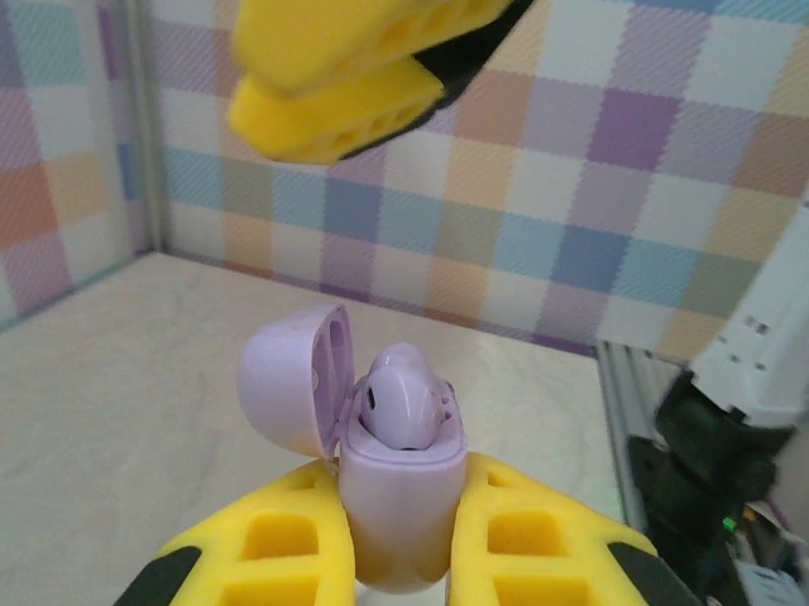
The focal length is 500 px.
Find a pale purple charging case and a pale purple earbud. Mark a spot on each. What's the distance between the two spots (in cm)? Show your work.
Pale purple charging case: at (402, 518), depth ≈ 6.9 cm
Pale purple earbud: at (402, 402), depth ≈ 7.1 cm
Gap across the image ≈ 1.6 cm
Depth gap = 7.1 - 6.9 = 0.2 cm
Total distance = √(gap across the image² + depth gap²) = √(1.6² + 0.2²) = 1.6 cm
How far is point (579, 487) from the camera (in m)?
0.481
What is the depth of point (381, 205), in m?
0.736
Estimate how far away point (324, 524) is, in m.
0.066
